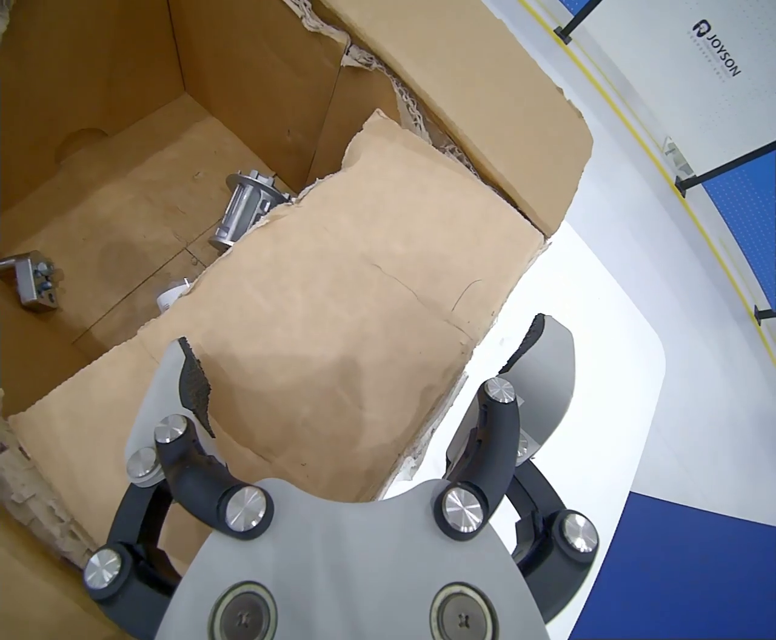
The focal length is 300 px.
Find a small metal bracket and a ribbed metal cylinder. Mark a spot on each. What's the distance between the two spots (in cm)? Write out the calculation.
Small metal bracket: pixel (33, 280), depth ≈ 19.4 cm
Ribbed metal cylinder: pixel (247, 210), depth ≈ 22.3 cm
Difference in the image plane ≈ 14.3 cm
Depth difference = 22.3 - 19.4 = 2.9 cm
Distance = √(difference in the image plane² + depth difference²) = √(14.3² + 2.9²) = 14.6 cm
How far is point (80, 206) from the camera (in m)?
0.23
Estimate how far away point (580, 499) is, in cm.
34.9
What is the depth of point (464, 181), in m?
0.16
